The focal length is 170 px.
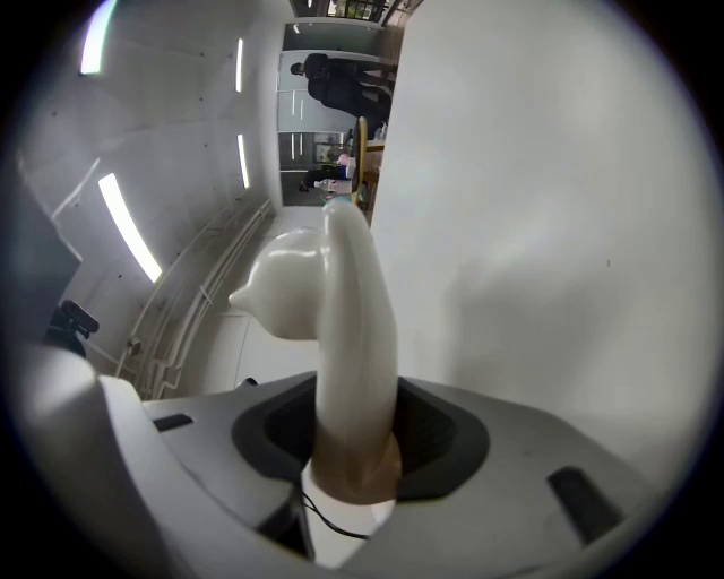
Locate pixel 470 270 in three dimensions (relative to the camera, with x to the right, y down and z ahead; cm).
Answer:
(7.5, -1.1, 10.4)

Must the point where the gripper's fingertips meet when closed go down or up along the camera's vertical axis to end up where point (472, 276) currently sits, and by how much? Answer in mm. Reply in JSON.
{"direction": "up", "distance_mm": 60}

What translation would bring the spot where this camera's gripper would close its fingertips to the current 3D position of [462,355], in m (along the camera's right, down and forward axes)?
(0.082, -0.002, 0.002)

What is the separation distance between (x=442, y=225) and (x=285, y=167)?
18.379 feet

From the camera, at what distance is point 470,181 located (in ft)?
0.305

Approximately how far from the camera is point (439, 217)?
0.132 meters

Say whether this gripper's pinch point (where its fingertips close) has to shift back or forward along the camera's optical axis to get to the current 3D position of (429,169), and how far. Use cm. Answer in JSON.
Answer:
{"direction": "forward", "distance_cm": 3.1}

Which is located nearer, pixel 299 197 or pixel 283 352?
pixel 283 352

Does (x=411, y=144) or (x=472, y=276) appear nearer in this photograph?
(x=472, y=276)

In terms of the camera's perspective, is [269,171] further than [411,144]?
Yes

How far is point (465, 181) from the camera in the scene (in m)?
0.097

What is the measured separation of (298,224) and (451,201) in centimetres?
500.9

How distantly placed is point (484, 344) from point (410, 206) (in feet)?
0.529

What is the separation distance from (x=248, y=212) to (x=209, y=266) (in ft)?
7.778

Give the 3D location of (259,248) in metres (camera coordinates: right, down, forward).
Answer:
(-2.400, -0.921, 3.654)

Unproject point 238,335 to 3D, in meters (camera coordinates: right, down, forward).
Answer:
(-1.880, 0.750, 2.232)

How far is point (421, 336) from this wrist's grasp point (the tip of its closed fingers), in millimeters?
94

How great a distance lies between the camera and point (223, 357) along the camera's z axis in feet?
6.400

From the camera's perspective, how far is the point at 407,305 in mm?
199

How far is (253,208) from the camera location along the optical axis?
443.9 cm

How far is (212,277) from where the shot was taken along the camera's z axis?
223.1cm

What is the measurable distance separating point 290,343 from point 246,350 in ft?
2.201

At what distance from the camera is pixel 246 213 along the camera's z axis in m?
4.233

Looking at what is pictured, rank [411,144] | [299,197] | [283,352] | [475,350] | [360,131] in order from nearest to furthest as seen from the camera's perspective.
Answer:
1. [475,350]
2. [411,144]
3. [360,131]
4. [283,352]
5. [299,197]

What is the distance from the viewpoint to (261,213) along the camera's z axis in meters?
4.092

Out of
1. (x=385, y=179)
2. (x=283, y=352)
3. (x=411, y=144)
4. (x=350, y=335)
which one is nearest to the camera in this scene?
(x=350, y=335)

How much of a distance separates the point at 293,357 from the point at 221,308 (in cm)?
167.3
